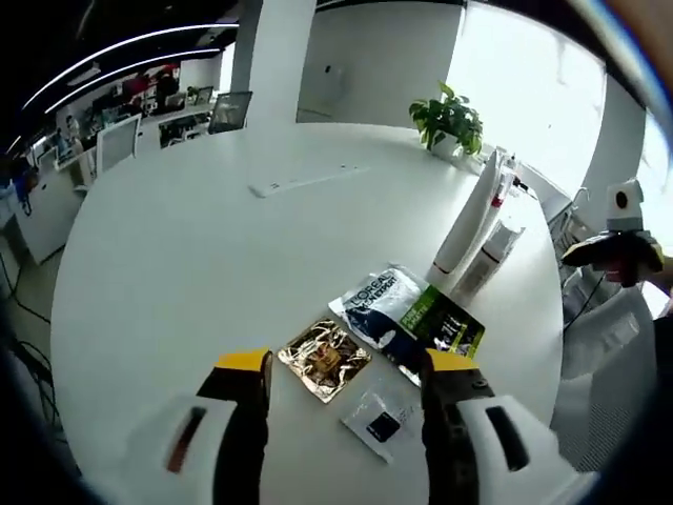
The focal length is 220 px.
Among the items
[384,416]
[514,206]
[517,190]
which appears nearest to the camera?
[384,416]

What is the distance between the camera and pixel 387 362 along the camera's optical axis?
7.24 inches

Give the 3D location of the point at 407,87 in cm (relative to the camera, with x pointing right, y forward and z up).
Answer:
(78.6, 199.2, 192.9)

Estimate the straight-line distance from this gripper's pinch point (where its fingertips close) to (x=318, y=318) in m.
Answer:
0.089

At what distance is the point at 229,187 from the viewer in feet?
1.228

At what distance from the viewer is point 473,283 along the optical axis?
0.223m

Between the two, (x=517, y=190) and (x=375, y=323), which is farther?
(x=517, y=190)

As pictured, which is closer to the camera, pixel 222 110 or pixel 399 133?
pixel 399 133

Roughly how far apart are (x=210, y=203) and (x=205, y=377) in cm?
28.5

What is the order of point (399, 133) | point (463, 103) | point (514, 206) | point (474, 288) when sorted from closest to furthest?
point (474, 288)
point (514, 206)
point (463, 103)
point (399, 133)

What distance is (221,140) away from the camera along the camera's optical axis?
0.619 meters

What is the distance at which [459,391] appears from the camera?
0.062 metres

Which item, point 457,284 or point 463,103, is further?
point 463,103

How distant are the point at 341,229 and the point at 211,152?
0.498 metres

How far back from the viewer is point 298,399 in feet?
0.489

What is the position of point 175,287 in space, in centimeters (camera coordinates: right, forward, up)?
(-18.8, 19.9, -4.0)

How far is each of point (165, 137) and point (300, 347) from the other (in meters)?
2.752

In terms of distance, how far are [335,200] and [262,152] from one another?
0.317 meters

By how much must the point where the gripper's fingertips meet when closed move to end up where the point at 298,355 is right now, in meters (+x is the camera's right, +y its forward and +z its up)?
(-0.035, 0.054, -0.040)

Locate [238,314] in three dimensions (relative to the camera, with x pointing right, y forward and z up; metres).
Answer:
(-0.101, 0.197, -0.061)

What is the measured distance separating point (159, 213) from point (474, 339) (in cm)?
51.1

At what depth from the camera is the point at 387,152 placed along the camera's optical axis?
731 mm

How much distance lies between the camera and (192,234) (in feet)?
0.877

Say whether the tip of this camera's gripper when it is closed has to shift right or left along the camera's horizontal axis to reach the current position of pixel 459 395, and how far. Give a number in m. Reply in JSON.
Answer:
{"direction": "right", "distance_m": 0.046}

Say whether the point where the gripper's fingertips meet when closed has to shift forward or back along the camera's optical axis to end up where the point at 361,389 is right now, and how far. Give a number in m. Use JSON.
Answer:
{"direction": "forward", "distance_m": 0.039}

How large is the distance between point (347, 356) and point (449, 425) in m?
0.146

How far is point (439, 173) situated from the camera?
66.6 centimetres
